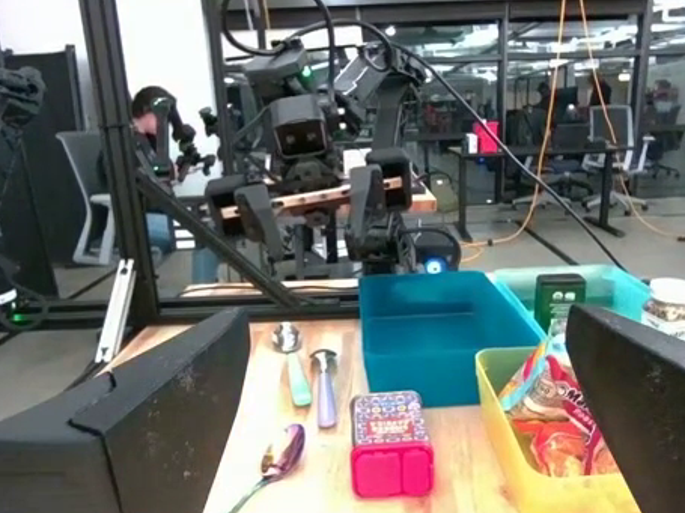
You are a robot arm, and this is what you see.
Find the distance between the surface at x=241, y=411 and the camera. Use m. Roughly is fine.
0.53
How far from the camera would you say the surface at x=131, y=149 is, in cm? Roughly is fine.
70
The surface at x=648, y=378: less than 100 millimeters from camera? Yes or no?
yes
